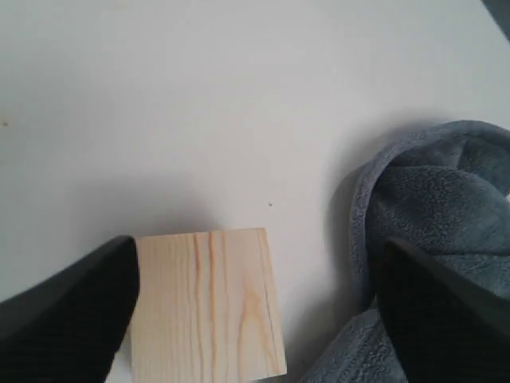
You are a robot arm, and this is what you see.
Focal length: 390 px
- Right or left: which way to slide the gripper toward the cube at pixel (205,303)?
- left
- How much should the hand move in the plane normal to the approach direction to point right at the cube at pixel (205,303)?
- 27 millimeters to the left and 65 millimeters down
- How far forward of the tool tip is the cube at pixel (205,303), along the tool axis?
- 73 millimeters
